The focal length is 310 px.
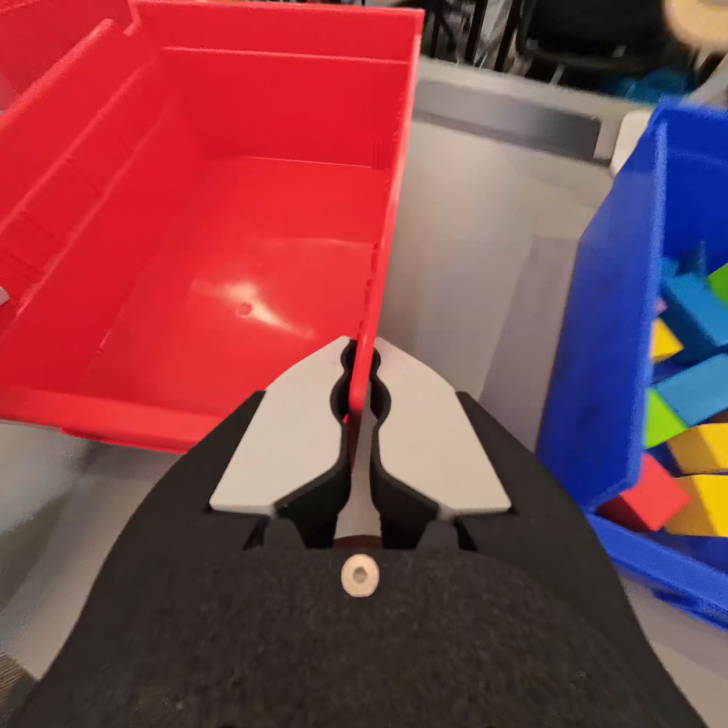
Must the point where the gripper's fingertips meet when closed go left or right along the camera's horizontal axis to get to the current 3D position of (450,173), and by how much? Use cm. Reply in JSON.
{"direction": "right", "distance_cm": 9.9}

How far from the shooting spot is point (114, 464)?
7.70 inches

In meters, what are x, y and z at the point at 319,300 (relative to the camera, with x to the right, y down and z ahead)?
(-0.034, -0.047, 0.228)

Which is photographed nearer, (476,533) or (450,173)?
(476,533)

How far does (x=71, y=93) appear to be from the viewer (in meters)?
0.178

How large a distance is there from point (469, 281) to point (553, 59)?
1.413m

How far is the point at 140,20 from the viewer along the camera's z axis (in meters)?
0.217

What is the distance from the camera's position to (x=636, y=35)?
100.3 centimetres

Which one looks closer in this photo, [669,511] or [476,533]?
[476,533]

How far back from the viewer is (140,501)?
0.610 feet

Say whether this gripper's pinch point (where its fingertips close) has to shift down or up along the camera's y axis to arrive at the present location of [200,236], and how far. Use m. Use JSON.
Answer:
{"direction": "up", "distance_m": 0.097}

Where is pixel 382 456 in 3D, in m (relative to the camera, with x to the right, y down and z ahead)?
(0.004, 0.022, 0.074)

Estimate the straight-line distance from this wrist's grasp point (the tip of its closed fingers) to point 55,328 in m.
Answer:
0.190

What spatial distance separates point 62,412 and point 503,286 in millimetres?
303

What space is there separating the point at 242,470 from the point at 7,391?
15.1 centimetres

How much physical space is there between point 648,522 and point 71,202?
14.57 inches

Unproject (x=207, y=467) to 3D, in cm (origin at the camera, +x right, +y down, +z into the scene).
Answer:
(-3.6, 2.4, 7.1)

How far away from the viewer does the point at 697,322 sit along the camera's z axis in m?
0.215

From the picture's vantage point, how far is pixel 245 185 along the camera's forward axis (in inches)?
10.98

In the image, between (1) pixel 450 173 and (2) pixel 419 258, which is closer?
(2) pixel 419 258

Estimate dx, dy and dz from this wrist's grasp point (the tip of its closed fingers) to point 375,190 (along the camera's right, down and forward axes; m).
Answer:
(0.012, -0.147, 0.134)

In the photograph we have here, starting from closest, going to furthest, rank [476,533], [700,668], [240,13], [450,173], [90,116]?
1. [476,533]
2. [700,668]
3. [90,116]
4. [240,13]
5. [450,173]

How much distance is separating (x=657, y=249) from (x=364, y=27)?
0.236 m

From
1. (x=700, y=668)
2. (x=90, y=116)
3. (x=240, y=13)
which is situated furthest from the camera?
(x=240, y=13)

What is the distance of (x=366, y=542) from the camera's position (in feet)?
0.577

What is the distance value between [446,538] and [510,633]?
16mm

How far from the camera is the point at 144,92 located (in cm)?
22.2
